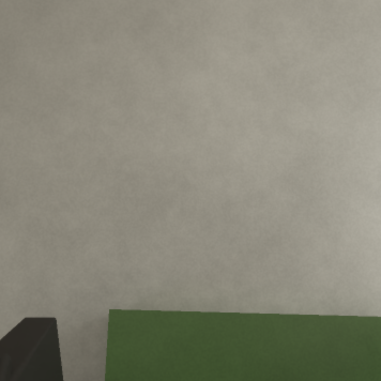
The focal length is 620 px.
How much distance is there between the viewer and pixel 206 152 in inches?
8.38

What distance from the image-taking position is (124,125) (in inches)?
8.48

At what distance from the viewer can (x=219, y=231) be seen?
0.680ft

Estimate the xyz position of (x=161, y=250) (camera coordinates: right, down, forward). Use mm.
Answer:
(-9, 20, 207)

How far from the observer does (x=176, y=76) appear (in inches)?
8.60

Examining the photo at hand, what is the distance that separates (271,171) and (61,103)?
7.4 cm

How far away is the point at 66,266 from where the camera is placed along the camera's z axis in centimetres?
20.6

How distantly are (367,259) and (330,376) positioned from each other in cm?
5.0

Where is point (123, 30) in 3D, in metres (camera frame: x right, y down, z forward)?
(-0.023, -0.055, 0.222)

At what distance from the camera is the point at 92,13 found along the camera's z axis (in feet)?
0.733

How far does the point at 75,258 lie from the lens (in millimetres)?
207

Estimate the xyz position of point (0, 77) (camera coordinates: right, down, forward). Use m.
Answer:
(-0.063, -0.037, 0.220)

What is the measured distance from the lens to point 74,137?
21.5 cm

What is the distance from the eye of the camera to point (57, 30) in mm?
223

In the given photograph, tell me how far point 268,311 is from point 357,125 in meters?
0.071
